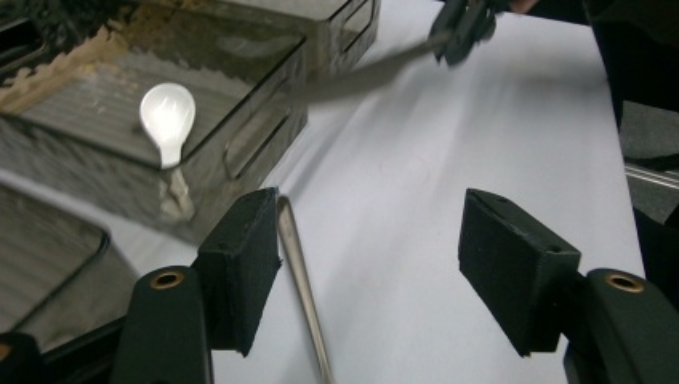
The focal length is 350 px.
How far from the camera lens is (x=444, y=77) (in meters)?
0.36

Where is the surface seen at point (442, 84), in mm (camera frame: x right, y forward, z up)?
(106, 356, 111)

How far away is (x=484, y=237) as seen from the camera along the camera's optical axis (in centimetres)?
8.8

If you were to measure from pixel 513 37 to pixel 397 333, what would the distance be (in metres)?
0.40

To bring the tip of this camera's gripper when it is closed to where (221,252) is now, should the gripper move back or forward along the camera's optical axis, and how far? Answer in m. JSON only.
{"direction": "back", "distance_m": 0.046}

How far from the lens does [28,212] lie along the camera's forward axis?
17.4 centimetres

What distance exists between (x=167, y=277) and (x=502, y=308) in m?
0.07

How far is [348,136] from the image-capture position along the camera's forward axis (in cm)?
29.9

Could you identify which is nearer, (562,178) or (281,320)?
(281,320)

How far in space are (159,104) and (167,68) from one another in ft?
0.26

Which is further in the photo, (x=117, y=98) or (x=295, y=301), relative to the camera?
(x=117, y=98)

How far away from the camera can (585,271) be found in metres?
0.22

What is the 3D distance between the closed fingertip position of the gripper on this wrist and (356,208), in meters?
0.14

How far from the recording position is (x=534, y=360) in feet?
0.61

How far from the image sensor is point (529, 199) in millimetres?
261

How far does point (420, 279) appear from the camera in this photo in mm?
216

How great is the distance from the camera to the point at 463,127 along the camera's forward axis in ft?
1.03

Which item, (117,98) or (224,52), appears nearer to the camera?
(224,52)

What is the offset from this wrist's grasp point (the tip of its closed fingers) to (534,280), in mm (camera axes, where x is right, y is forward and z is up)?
(30, -43, -11)

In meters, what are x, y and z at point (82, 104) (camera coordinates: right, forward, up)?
(-0.236, 0.317, 0.081)

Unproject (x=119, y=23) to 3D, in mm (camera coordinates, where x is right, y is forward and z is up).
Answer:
(-214, 335, 164)

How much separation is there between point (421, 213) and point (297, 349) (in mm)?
124

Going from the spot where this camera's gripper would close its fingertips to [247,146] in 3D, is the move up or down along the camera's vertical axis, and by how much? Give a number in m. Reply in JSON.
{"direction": "up", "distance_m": 0.037}

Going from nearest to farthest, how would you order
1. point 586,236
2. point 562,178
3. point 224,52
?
point 586,236 → point 562,178 → point 224,52

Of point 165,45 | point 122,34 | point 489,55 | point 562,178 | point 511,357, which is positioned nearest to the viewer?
point 511,357

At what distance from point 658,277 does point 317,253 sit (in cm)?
30.0

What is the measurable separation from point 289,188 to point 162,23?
193mm
